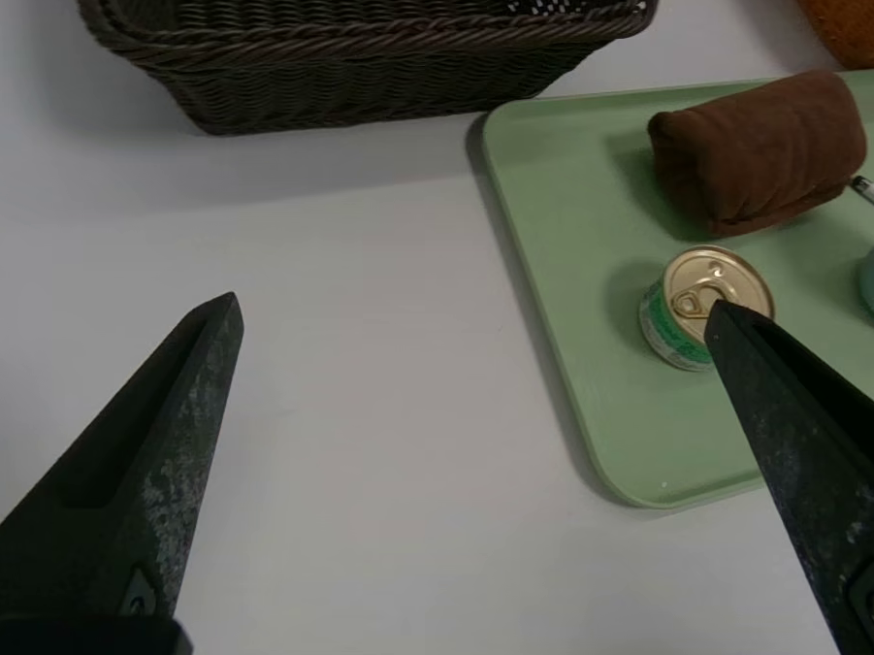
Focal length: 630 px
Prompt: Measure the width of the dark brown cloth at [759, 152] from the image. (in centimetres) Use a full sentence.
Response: Measured across, the dark brown cloth at [759, 152] comes to 8 cm.

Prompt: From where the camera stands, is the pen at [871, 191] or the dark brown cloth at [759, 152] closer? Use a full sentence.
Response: Of the dark brown cloth at [759, 152] and the pen at [871, 191], the one nearer the lens is the dark brown cloth.

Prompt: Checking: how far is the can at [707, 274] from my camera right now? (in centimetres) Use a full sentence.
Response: Relative to the camera, the can at [707, 274] sits at a depth of 35 cm.

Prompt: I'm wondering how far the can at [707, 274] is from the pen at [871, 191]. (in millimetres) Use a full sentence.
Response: The real-world distance between the pen at [871, 191] and the can at [707, 274] is approximately 187 mm.

